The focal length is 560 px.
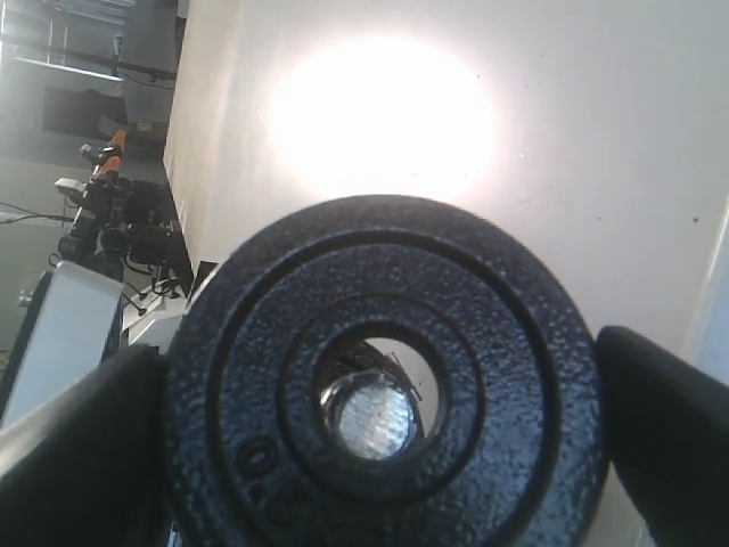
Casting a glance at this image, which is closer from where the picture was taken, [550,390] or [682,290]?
[550,390]

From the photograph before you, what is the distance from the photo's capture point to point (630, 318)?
161 millimetres

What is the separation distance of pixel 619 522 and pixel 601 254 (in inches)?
2.94

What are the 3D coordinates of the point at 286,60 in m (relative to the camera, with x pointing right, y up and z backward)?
(-0.076, 0.184, -0.555)

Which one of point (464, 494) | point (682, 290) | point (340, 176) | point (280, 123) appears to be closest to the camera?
point (464, 494)

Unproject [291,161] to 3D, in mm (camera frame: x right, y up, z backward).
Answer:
(-64, 77, -494)

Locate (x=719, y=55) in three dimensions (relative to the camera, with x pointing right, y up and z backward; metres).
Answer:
(0.095, 0.052, -0.152)

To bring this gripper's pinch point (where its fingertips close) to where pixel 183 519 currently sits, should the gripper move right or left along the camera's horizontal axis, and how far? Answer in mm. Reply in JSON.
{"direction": "left", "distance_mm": 26}

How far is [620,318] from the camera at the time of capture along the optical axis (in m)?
0.164

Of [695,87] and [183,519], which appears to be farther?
[695,87]

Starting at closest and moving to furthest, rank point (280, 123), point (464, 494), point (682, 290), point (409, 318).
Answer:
point (464, 494) → point (409, 318) → point (682, 290) → point (280, 123)

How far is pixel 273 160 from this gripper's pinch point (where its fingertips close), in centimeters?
44.0

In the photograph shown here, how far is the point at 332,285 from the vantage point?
0.315 ft

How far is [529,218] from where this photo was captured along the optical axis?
207mm

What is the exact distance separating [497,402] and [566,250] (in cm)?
10.9

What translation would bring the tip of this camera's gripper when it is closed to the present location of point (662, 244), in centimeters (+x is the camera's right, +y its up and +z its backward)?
(8.3, 3.3, -3.6)

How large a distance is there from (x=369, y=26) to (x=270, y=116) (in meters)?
0.207

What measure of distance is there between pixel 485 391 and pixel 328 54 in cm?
41.2

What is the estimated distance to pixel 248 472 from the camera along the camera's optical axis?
0.086 metres

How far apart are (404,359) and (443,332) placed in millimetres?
156

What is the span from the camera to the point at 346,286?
96 mm

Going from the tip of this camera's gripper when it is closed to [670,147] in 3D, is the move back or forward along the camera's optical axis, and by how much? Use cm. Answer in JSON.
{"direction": "forward", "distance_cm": 4.0}

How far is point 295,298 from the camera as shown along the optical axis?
0.095m

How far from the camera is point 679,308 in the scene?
0.146 meters

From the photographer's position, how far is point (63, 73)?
8.978 feet

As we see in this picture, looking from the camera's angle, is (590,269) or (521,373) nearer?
(521,373)

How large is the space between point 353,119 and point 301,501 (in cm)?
34.3
